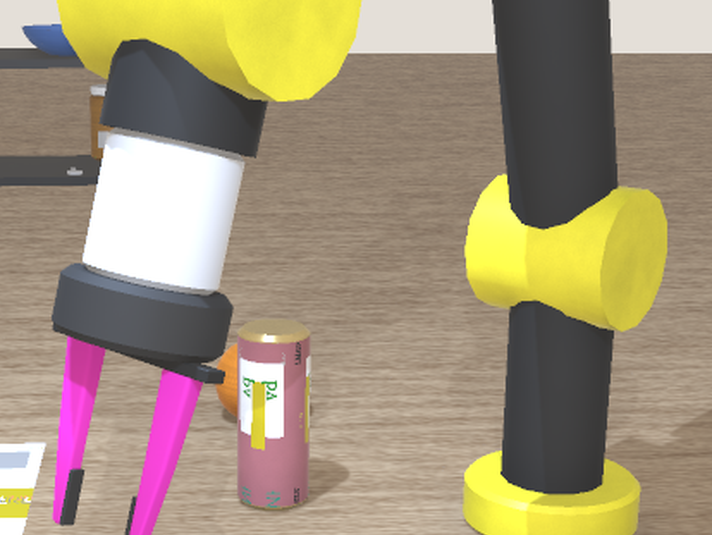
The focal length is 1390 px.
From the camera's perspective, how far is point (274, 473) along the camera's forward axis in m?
1.000

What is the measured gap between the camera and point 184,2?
0.581m

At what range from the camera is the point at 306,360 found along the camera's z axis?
0.998 metres

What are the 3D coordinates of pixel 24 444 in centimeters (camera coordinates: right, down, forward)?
(-27.3, 14.6, 113.2)

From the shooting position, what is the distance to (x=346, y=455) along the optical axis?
1129 mm

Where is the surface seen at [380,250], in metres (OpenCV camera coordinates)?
(0.034, -0.023, 1.898)

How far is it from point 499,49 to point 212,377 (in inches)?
14.72

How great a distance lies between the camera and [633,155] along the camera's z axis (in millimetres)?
2802

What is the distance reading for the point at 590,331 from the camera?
0.942 metres

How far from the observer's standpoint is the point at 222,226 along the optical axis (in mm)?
626

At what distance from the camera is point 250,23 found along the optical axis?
1.914 ft

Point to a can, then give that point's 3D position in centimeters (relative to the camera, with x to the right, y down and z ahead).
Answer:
(274,413), at (-5.8, 10.4, 99.0)
